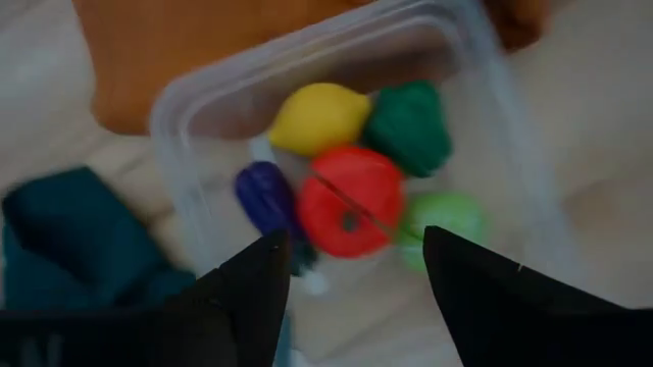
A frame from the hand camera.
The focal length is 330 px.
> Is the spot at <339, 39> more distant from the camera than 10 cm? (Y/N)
Y
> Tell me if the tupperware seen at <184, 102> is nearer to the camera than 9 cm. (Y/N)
N
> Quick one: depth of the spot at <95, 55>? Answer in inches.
8.9 in
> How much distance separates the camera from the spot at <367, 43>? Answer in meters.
0.178 m
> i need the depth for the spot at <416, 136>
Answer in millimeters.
180 mm
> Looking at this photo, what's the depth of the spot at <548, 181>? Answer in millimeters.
217 mm
